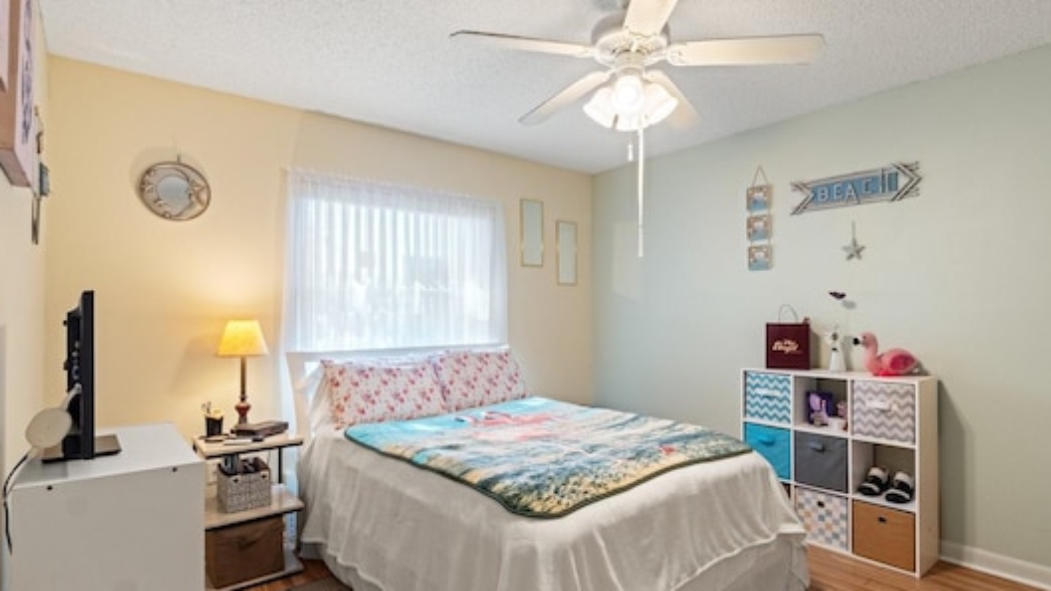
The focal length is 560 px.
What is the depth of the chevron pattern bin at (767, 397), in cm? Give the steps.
Opposite edges: (766, 371), (766, 422)
True size ~ 31.0 cm
Size in the image = 422 - 371 = 51 px
Distance from the camera = focal length * true size / size in the image = 560 * 31.0 / 51 = 340.4 cm
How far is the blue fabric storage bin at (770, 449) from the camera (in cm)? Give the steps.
Opposite edges: (784, 428), (784, 481)
True size ~ 31.7 cm
Size in the image = 481 - 428 = 53 px
Distance from the camera = focal length * true size / size in the image = 560 * 31.7 / 53 = 334.9 cm
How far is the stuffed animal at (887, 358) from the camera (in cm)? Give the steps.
Opposite edges: (853, 339), (919, 370)
True size ~ 39.2 cm
Size in the image = sqrt((919 - 853)**2 + (370 - 339)**2) = 73 px
Distance from the camera = focal length * true size / size in the image = 560 * 39.2 / 73 = 300.7 cm
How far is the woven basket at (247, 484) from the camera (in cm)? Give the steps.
Opposite edges: (238, 455), (238, 512)
True size ~ 28.3 cm
Size in the image = 512 - 455 = 57 px
Distance from the camera = focal length * true size / size in the image = 560 * 28.3 / 57 = 278.0 cm
